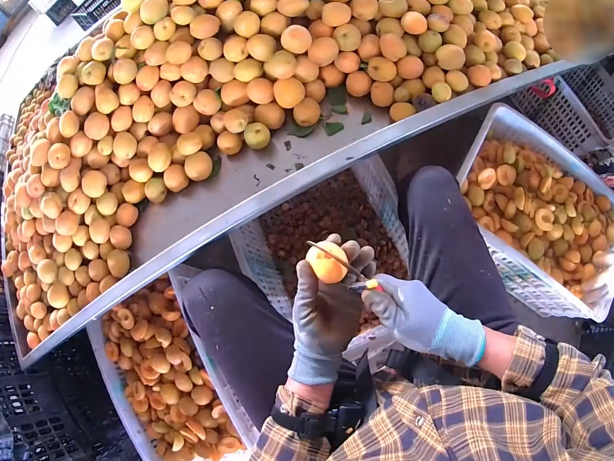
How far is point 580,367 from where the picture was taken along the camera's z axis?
0.696 ft

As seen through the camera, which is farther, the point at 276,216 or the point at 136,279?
the point at 276,216

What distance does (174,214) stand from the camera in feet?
1.748

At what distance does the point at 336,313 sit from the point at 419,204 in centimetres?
20.1

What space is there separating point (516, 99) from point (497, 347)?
104.2 cm

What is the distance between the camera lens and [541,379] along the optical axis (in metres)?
0.237

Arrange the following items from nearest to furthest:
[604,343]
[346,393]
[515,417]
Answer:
[515,417]
[346,393]
[604,343]

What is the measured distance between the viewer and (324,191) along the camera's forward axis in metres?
0.916

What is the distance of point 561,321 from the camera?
2.374ft

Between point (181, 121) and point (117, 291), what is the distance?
1.051ft

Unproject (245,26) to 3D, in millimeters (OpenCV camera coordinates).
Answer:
(-112, -344, 423)

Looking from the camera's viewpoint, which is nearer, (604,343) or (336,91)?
(336,91)

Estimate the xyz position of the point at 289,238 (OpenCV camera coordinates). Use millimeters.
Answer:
(-50, 24, 871)

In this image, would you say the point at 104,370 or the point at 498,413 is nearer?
the point at 498,413

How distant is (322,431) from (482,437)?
0.211 metres

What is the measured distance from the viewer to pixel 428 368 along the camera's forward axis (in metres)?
0.352

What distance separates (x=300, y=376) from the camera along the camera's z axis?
0.344 meters

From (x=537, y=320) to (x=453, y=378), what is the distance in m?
0.708

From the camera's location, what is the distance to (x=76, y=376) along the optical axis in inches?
32.29

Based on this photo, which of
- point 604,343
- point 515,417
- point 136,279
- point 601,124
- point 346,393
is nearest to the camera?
point 515,417

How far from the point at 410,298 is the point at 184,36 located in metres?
0.547

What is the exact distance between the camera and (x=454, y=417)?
0.226 m

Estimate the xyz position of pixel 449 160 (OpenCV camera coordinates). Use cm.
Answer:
(44.5, -22.7, 87.3)
